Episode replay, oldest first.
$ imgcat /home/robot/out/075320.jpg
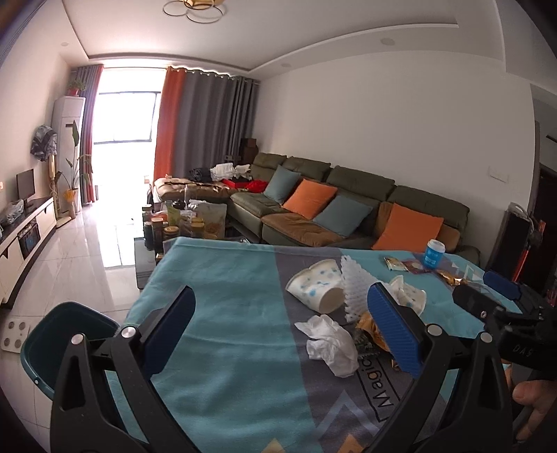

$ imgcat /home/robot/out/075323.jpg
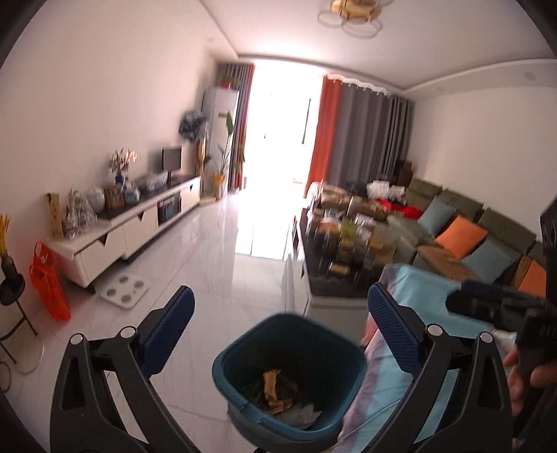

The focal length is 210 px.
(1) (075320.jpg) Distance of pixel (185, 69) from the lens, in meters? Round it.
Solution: 2.6 meters
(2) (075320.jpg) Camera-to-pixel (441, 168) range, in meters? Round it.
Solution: 1.4 meters
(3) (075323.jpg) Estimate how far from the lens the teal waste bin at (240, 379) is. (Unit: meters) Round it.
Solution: 0.3 meters
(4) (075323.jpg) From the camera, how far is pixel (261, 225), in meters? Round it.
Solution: 2.5 meters
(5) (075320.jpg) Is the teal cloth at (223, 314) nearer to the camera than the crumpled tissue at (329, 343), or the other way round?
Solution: the crumpled tissue
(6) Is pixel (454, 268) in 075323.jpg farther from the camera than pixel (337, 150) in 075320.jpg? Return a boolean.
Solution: false
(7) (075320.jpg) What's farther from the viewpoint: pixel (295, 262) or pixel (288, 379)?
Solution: pixel (295, 262)
